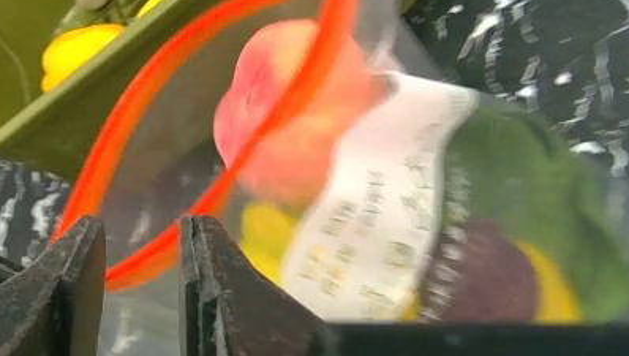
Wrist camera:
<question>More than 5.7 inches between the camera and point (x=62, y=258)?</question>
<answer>no</answer>
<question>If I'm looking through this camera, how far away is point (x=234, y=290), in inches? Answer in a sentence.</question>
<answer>Point (x=234, y=290) appears at a camera distance of 4.0 inches.</answer>
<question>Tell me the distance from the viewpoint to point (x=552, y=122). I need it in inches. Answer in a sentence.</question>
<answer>Point (x=552, y=122) lies at roughly 17.4 inches from the camera.</answer>
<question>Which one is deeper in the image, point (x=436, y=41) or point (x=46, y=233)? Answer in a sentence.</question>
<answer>Checking point (x=46, y=233) against point (x=436, y=41), the farther from the camera turns out to be point (x=46, y=233).</answer>
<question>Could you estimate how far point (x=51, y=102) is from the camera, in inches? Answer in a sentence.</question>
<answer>The distance from the camera to point (x=51, y=102) comes out to 15.7 inches.</answer>
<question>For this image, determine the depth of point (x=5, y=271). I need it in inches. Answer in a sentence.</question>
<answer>Point (x=5, y=271) lies at roughly 9.8 inches from the camera.</answer>
